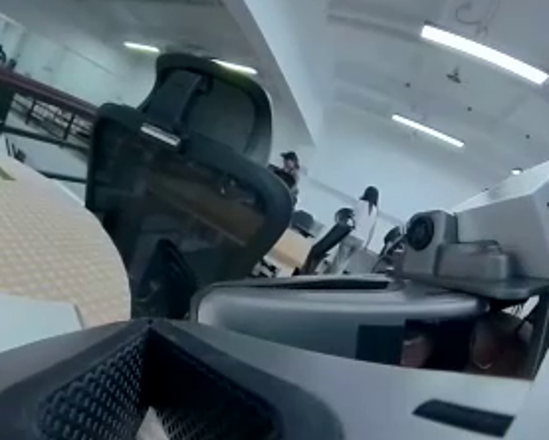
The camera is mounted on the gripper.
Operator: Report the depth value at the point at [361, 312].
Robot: 4.2 inches
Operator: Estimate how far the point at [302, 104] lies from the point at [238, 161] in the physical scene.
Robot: 154.8 inches
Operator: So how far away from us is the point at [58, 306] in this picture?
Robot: 11.2 inches
